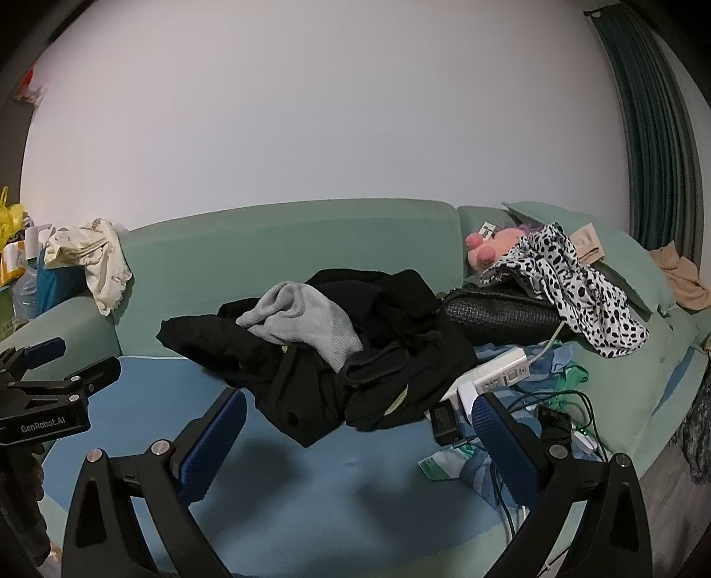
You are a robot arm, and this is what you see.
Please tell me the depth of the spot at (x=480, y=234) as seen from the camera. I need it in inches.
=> Roughly 28.6 in from the viewpoint.
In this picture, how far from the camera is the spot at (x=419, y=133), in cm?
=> I'd say 67.6 cm.
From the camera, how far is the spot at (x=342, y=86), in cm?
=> 59.6 cm.
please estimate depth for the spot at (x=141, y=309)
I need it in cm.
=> 63.4 cm or so.
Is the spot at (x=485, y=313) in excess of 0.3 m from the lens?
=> Yes.
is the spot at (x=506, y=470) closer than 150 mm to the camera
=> Yes.
